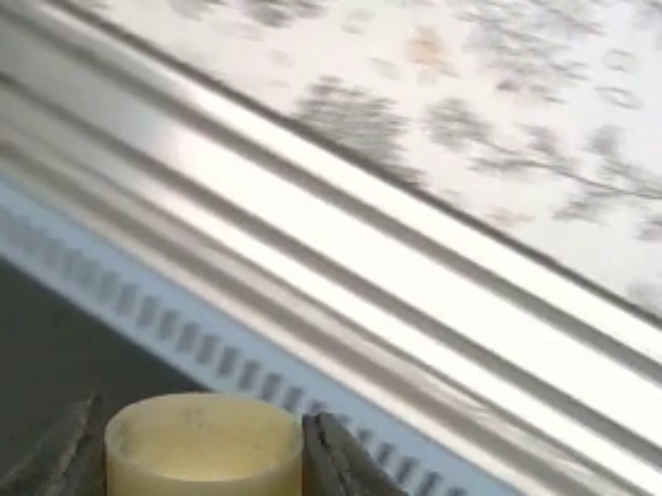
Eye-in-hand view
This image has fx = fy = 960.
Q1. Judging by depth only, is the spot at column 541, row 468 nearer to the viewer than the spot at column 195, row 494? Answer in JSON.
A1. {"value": false}

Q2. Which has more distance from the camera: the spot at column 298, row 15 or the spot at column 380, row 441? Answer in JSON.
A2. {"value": "spot at column 380, row 441"}

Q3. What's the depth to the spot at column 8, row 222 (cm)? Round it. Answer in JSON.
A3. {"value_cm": 44}

